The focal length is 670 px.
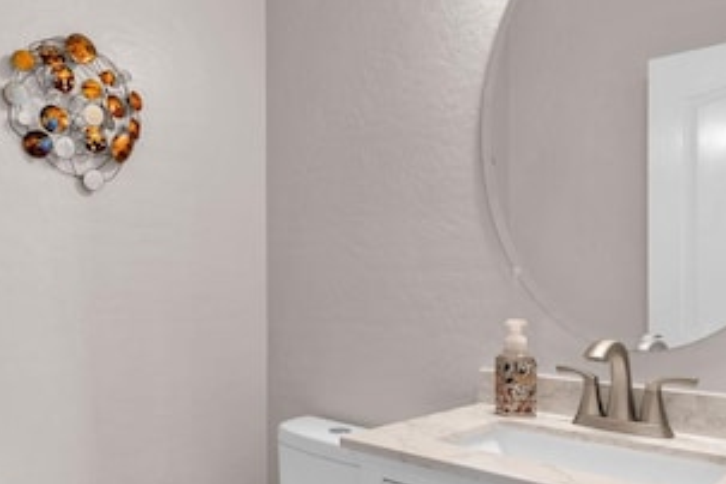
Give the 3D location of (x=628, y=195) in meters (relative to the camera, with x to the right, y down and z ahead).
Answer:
(0.50, -0.08, 1.35)

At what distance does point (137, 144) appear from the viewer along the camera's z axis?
168 cm

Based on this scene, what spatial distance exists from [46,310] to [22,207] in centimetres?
24

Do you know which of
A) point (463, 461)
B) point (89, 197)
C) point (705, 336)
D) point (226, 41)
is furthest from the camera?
point (226, 41)

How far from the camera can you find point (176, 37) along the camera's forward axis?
1.79 meters

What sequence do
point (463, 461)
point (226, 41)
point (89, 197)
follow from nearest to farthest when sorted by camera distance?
point (463, 461) → point (89, 197) → point (226, 41)

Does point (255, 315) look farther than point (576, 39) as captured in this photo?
Yes

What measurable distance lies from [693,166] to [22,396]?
1449 mm

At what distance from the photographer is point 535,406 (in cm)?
139

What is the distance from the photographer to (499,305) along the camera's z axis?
1503mm

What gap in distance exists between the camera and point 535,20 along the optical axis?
4.89ft

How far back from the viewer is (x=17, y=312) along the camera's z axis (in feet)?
4.66

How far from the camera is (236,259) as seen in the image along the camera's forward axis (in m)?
1.91

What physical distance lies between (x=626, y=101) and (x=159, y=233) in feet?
3.67

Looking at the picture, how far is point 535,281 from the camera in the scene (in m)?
1.45

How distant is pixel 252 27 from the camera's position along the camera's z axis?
2.01m

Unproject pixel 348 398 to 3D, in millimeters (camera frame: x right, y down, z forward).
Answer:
(-46, 422, 1757)

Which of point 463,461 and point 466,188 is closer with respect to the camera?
point 463,461

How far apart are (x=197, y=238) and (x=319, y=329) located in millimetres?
423

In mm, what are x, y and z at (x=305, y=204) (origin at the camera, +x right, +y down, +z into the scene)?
(-173, -101, 1894)

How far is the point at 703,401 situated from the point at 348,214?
0.91m

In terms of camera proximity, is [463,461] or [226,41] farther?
[226,41]

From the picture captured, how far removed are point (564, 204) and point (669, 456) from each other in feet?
1.72
